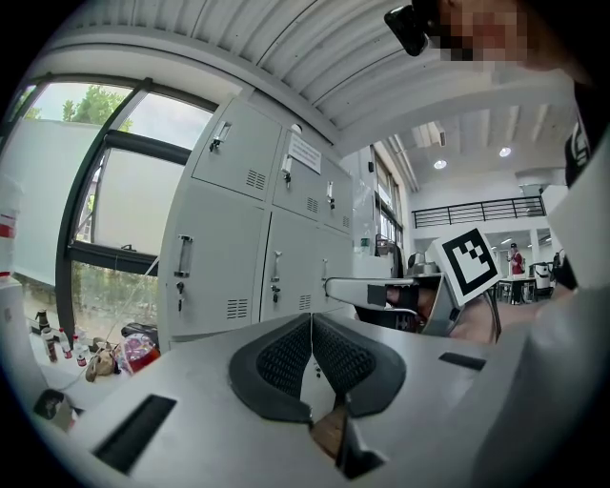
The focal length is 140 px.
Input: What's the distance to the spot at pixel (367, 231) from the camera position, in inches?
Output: 41.0 in
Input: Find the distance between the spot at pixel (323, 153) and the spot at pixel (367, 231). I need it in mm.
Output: 626 mm
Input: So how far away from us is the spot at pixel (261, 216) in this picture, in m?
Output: 0.494 m
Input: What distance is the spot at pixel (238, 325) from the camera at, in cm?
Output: 40.2 cm
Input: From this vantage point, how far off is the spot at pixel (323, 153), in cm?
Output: 76.8 cm
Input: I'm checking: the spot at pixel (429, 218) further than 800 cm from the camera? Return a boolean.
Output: False
